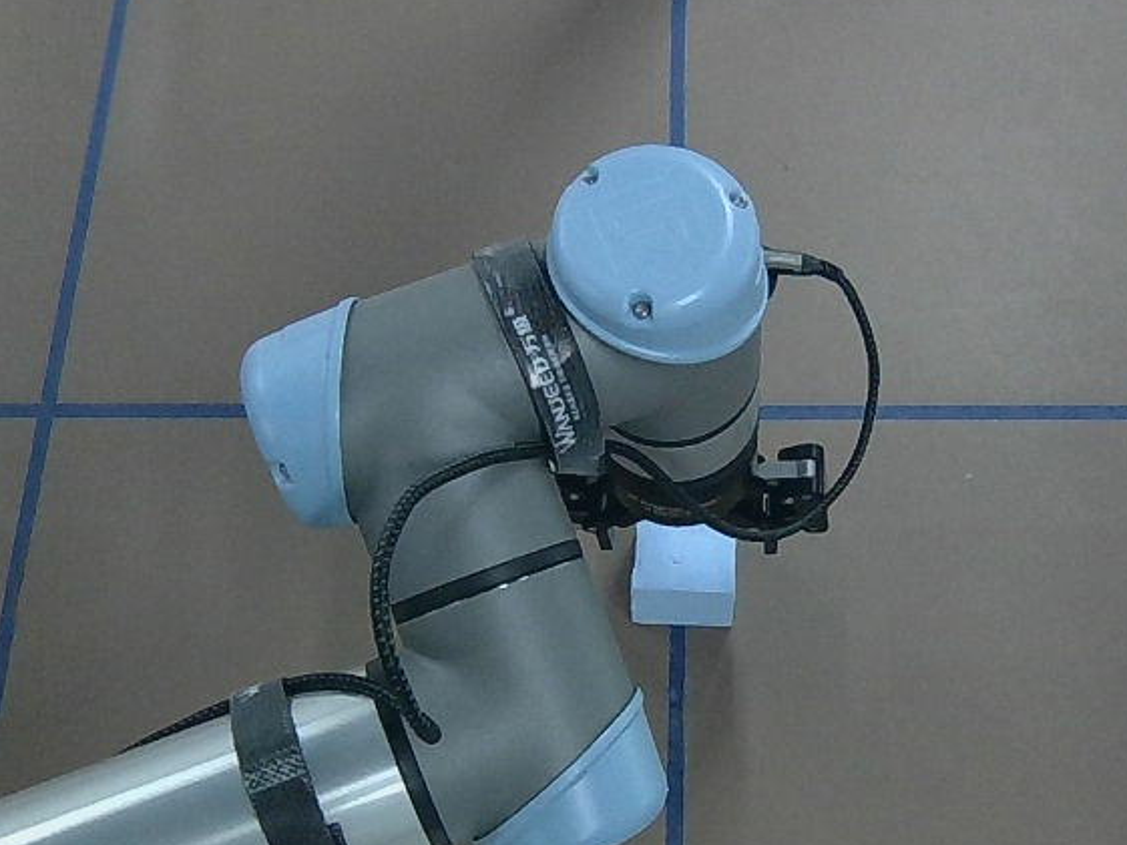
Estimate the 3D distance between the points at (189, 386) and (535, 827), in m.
0.527
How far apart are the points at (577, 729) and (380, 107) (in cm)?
64.2
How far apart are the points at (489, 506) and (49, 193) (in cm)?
63.2
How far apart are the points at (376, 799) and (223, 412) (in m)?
0.485
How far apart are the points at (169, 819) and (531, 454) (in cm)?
17.7
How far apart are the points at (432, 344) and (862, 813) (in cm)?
42.7
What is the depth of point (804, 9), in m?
1.017
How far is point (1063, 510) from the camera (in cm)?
88.0
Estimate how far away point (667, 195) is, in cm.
48.6
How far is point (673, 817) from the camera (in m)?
0.806
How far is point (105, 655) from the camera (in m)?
0.834
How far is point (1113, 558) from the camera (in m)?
0.864
